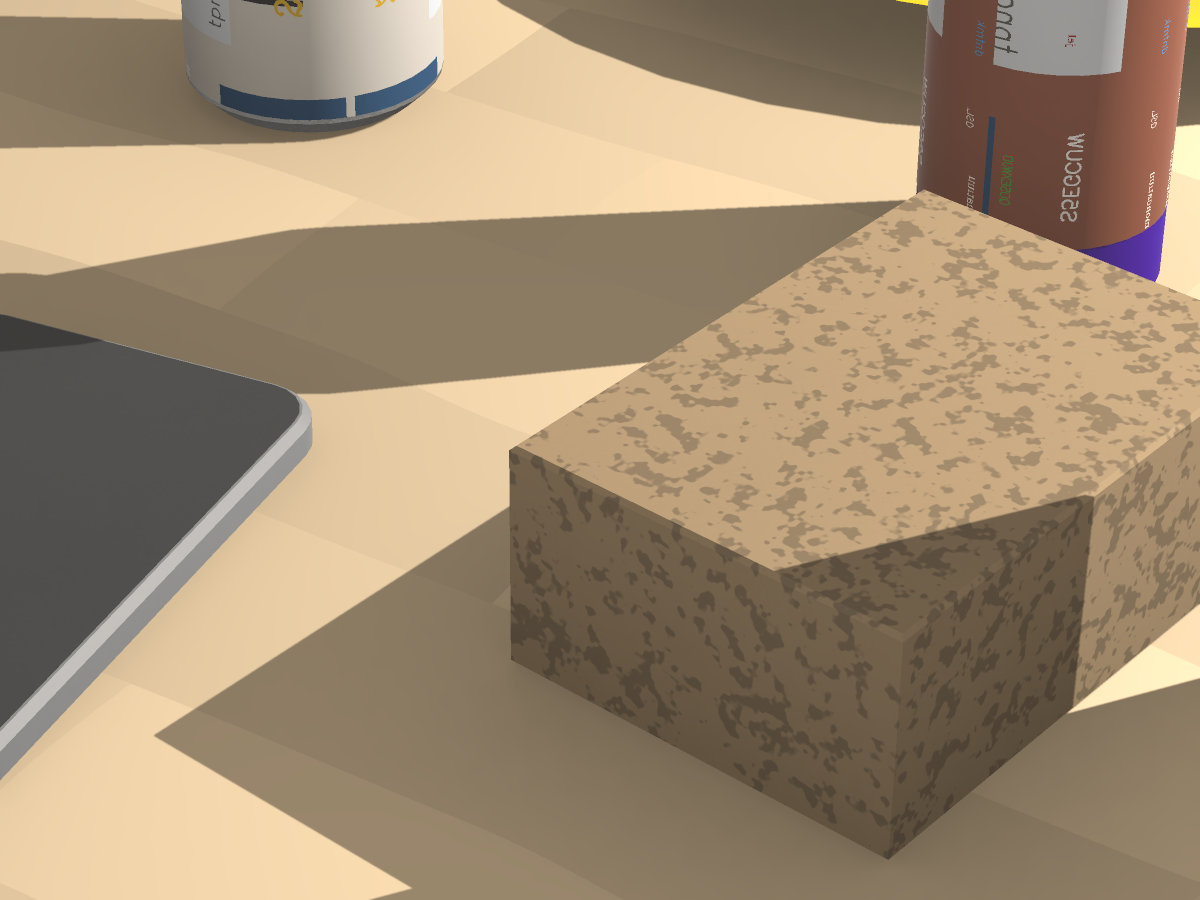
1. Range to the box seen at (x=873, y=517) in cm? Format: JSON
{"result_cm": 52.4}
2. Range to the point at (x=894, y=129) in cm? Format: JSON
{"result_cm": 71.2}
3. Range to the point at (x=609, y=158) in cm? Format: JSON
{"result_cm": 70.1}
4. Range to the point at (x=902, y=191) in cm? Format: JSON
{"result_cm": 69.1}
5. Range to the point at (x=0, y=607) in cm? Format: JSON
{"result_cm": 56.0}
